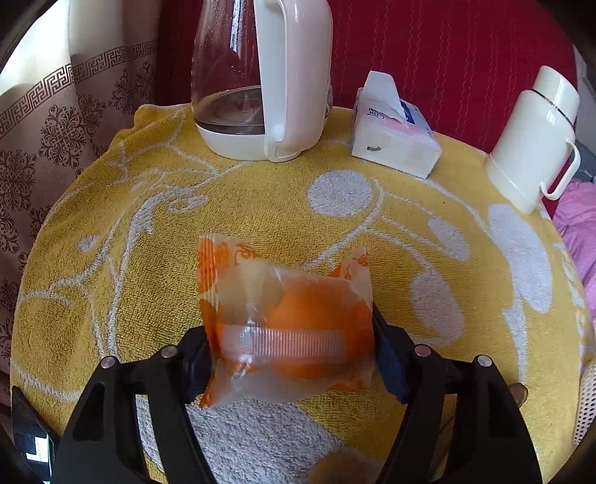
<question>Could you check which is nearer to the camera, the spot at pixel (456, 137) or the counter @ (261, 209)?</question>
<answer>That's the counter @ (261, 209).</answer>
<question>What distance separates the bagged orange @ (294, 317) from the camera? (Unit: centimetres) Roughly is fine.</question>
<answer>The bagged orange @ (294, 317) sits about 8 cm away.</answer>
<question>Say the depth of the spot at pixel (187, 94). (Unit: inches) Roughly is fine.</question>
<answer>It's about 22 in away.</answer>
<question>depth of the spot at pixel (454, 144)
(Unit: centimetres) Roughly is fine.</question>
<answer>The spot at pixel (454, 144) sits about 28 cm away.</answer>
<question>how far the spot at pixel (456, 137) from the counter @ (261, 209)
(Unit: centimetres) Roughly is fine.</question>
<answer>It's about 71 cm.</answer>
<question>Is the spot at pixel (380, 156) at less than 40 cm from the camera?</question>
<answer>Yes</answer>
